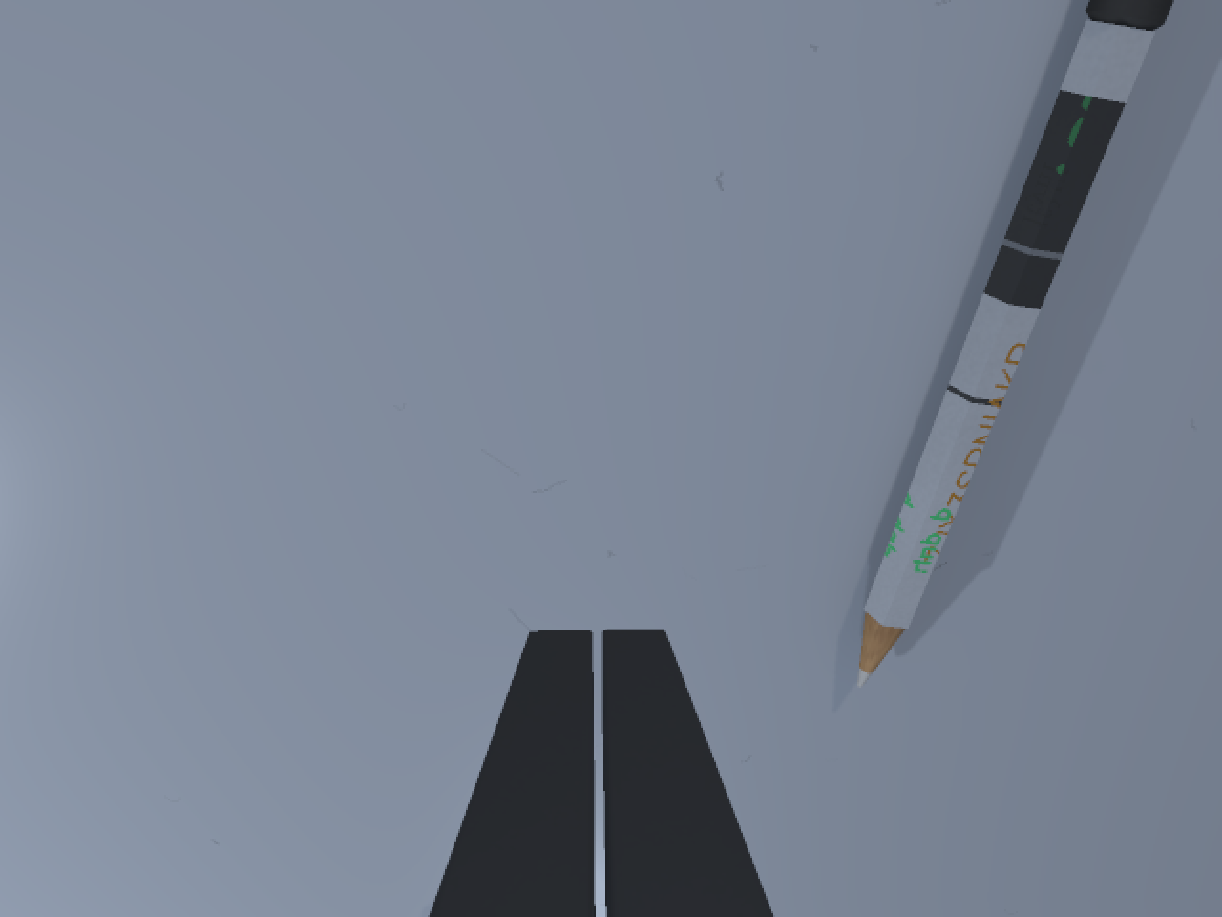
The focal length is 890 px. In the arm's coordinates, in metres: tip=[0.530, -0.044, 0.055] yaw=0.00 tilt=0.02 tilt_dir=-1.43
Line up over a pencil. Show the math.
Pencil: at (1011, 304)
Where the gripper would land: (594, 450)
Gap right in the picture: about 0.059 m
Gap up in the picture: about 0.027 m
Picture right, in the arm's axes = (cos(yaw), sin(yaw)) = (cos(0.00), sin(0.00)) = (1.000, 0.000)
Picture up, in the arm's axes = (-sin(yaw), cos(yaw)) = (0.000, 1.000)
Move = gap right * picture right + gap up * picture up = 0.059 * (1.000, 0.000) + 0.027 * (0.000, 1.000) = (0.059, 0.027) m
Goal = tip + move = (0.530, -0.044) + (0.059, 0.027) = (0.589, -0.017) m
Length of the move = sqrt(0.059^2 + 0.027^2) = 0.065 m
Lined up before the move (within 0.02 m)? 0.065 >= 0.02, so no
